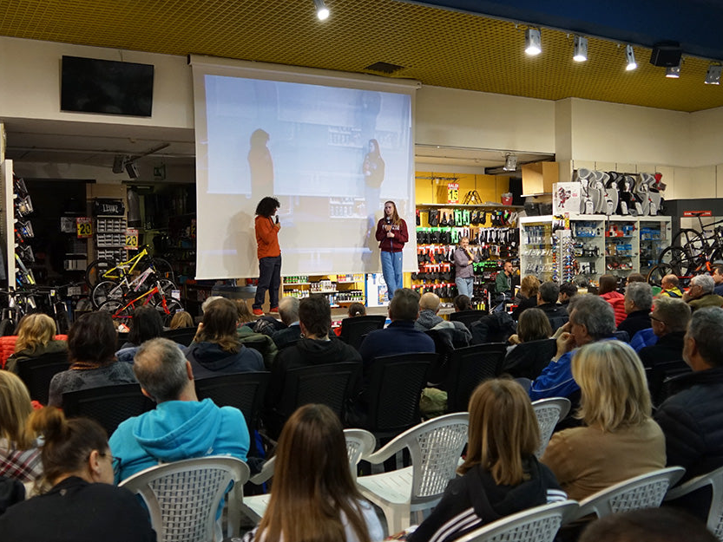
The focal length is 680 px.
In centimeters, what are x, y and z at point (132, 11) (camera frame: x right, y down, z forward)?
(-255, -289, 753)

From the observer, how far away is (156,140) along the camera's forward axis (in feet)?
33.8

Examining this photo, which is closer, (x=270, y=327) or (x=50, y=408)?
(x=50, y=408)

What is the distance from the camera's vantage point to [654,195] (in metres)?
13.9

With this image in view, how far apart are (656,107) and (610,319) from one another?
38.2ft

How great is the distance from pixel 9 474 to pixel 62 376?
1.07 metres

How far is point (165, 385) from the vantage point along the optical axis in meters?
2.63

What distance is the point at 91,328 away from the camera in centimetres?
337

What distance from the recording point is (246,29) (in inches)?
329

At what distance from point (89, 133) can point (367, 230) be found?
172 inches

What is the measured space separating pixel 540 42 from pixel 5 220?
675 centimetres

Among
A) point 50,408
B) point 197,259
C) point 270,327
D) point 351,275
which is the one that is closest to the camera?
point 50,408

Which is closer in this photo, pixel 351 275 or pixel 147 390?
pixel 147 390

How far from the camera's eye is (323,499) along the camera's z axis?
1756 millimetres

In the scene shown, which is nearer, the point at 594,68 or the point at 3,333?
the point at 3,333

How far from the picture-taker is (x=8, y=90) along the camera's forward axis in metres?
8.15

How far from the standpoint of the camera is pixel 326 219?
34.4 ft

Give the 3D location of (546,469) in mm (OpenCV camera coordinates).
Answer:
(567, 610, 2118)

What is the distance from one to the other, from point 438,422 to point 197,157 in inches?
284

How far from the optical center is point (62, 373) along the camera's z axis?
3379 mm

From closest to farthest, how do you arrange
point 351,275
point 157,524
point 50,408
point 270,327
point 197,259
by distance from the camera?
1. point 50,408
2. point 157,524
3. point 270,327
4. point 197,259
5. point 351,275

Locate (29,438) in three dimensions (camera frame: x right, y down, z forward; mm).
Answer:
(-1150, 579, 2326)

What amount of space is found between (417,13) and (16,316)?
19.2 ft
